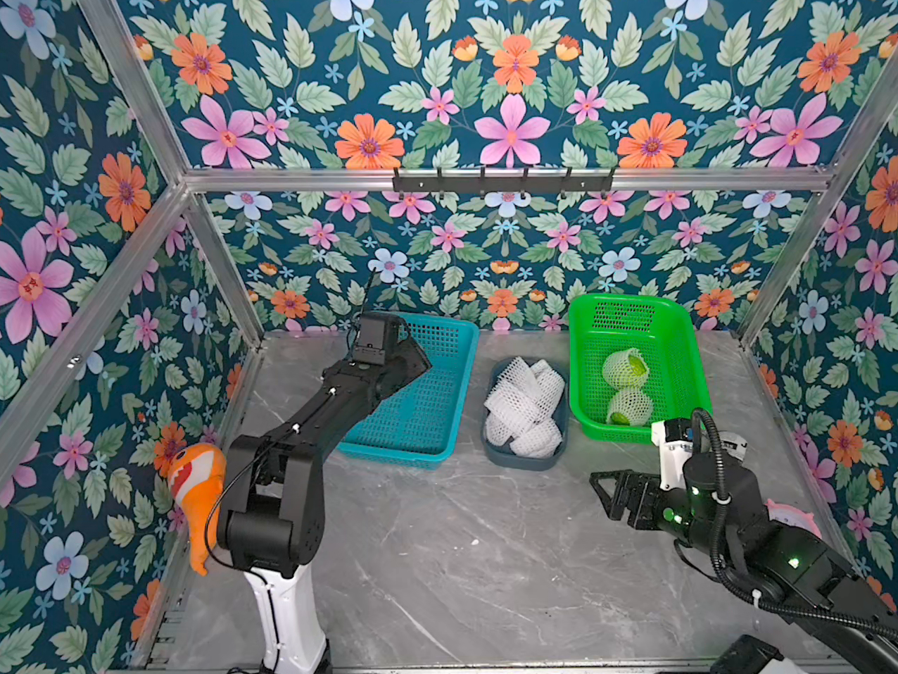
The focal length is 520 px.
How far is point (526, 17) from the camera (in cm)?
76.1
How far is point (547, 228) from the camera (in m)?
1.053
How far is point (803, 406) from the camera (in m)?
1.077
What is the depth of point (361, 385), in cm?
68.2
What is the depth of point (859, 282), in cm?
91.5
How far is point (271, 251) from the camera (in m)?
1.077
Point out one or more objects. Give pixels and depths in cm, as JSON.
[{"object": "black hook rail", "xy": [440, 183], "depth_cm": 93.2}, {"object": "grey foam net tray", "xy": [560, 415], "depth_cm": 105.4}, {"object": "white foam net back", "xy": [521, 404], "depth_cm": 103.5}]
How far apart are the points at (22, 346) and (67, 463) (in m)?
0.173
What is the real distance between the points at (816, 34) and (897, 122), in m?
0.204
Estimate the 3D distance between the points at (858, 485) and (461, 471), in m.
0.723
